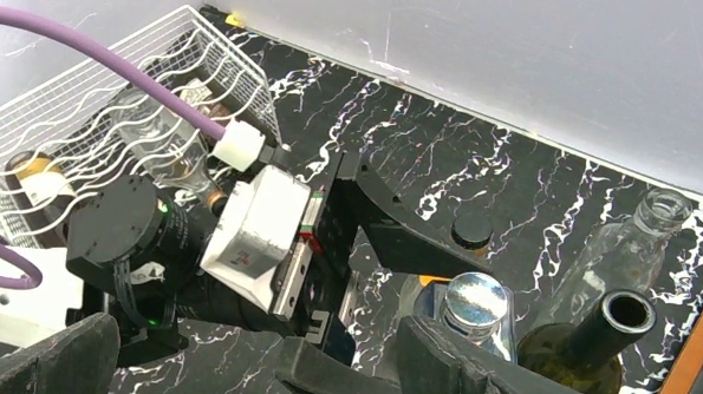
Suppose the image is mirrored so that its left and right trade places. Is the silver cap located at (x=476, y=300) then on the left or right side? Left.
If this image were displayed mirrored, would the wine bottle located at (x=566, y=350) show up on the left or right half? Left.
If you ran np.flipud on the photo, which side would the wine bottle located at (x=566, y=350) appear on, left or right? Right.
